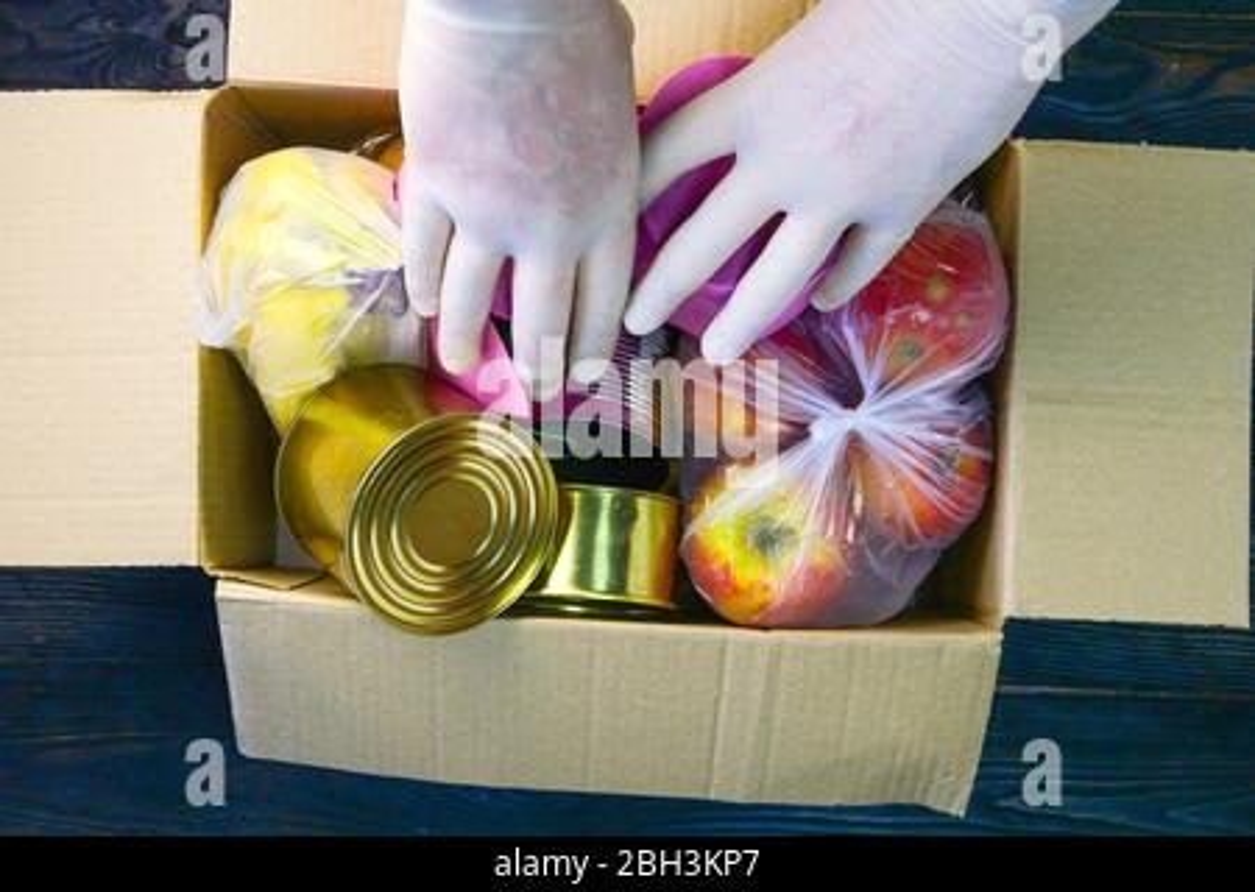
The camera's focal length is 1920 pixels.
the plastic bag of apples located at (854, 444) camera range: 803mm
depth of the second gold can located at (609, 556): 791mm
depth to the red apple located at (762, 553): 796mm
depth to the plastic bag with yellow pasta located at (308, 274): 781mm
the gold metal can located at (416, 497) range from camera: 786mm
